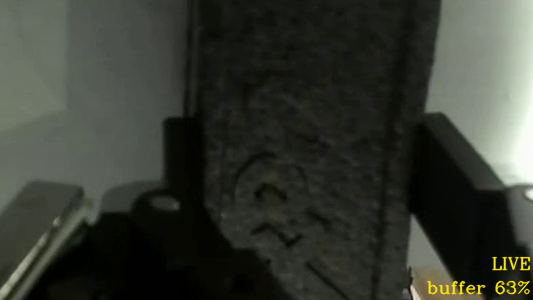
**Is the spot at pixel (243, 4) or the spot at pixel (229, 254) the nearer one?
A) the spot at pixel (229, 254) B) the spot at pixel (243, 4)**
A

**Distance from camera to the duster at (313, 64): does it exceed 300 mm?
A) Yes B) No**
B

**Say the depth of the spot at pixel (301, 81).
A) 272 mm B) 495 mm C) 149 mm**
C

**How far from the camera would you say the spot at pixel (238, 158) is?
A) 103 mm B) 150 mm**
B

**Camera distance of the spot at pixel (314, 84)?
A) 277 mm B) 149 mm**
B

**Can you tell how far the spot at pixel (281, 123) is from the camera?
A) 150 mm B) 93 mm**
A

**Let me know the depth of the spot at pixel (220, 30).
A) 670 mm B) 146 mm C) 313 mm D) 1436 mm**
B

